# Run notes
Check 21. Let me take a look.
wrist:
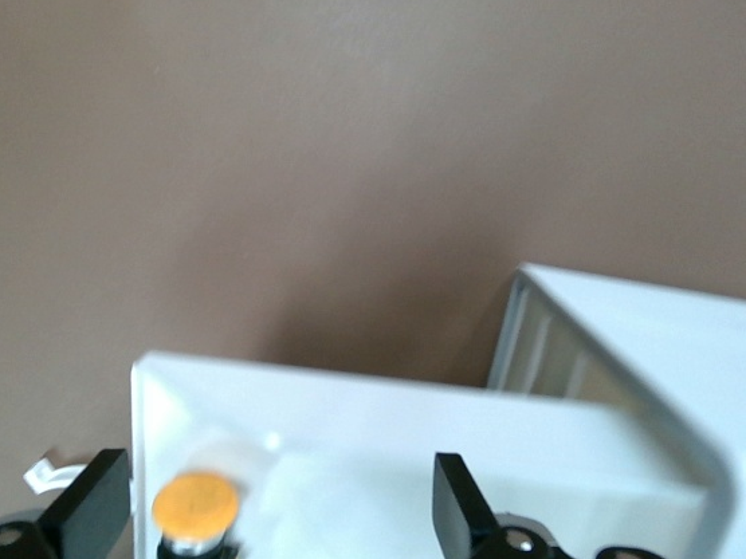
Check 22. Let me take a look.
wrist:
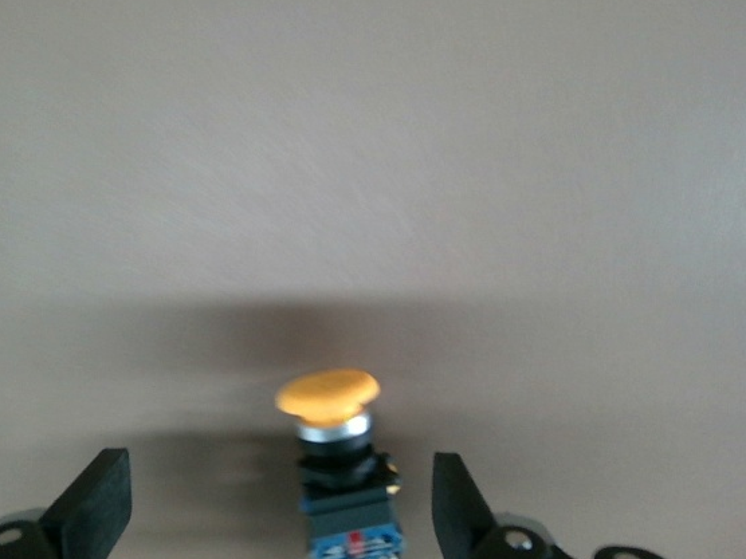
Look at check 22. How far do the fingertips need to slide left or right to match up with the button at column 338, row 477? 1.9 cm right.
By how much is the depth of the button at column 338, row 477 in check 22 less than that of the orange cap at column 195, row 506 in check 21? 5.8 cm.
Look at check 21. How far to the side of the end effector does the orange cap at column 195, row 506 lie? 5.2 cm left.
